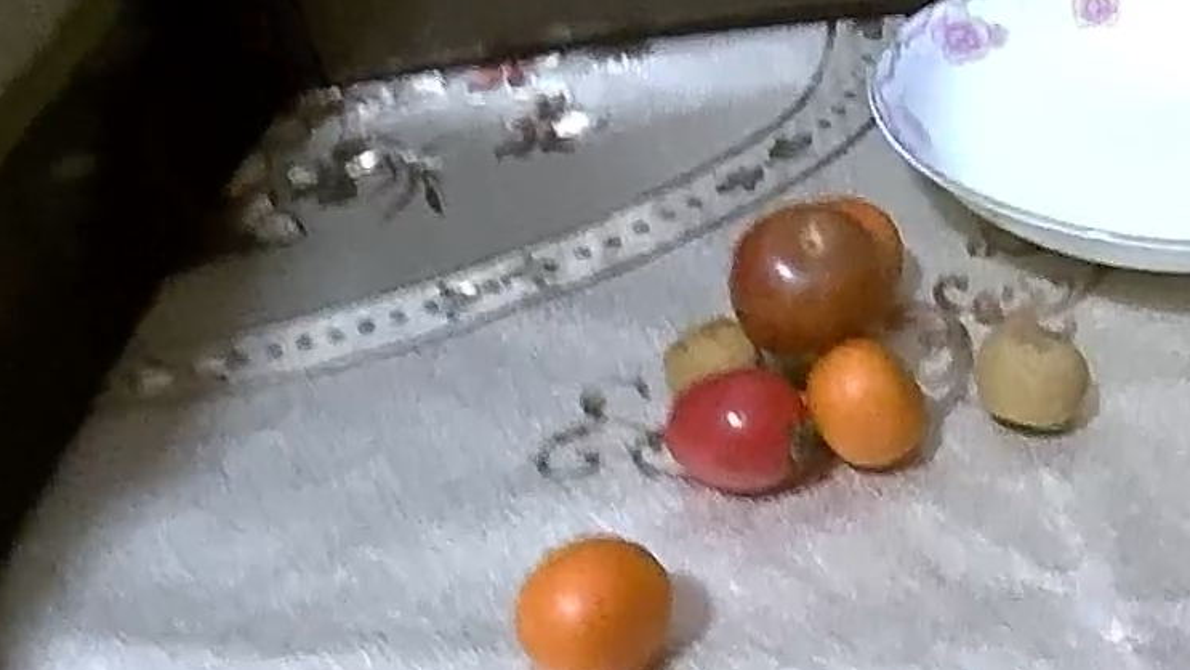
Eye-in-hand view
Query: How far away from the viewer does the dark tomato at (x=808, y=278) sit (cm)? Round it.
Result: 28 cm
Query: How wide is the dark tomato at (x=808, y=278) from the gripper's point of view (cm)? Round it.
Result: 4 cm
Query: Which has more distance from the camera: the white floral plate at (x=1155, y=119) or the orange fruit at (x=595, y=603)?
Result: the white floral plate
